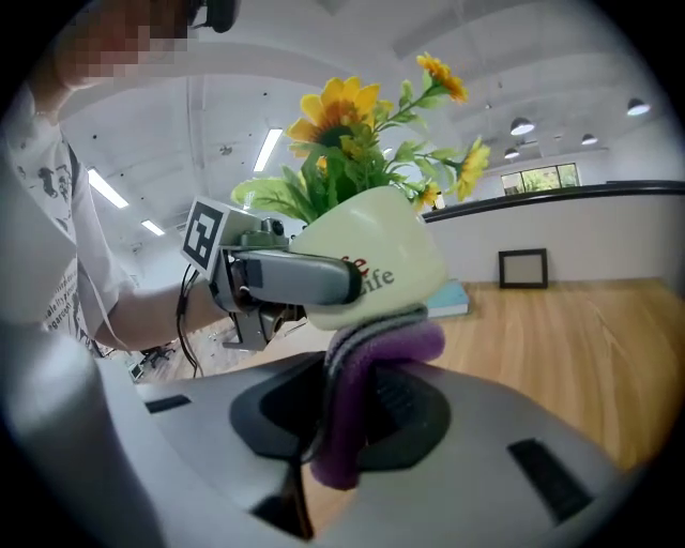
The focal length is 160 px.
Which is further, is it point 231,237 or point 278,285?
point 231,237

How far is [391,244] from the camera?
0.086m

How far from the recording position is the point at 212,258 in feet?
0.362

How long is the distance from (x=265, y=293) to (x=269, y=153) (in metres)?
3.170

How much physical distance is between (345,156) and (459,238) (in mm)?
544

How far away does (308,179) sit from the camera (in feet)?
0.346

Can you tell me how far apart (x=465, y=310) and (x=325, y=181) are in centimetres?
44.9

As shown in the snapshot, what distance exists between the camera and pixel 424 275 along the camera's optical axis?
0.276 feet

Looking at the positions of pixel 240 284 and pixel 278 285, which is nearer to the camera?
pixel 278 285

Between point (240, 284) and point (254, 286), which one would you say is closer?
point (254, 286)

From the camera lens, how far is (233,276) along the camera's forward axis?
11.8 cm

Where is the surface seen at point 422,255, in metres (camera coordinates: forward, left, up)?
(0.086, -0.045, 0.009)

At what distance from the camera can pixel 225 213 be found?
0.108m

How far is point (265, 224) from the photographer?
16.7 centimetres

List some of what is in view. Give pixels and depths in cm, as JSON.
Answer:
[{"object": "pot", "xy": [374, 268], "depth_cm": 8.9}, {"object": "purple cloth", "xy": [349, 391], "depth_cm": 8.5}]

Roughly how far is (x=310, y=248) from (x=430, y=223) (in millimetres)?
573

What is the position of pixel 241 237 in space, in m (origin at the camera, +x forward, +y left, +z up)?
(0.129, 0.091, 0.030)

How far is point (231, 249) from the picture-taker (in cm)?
11.3
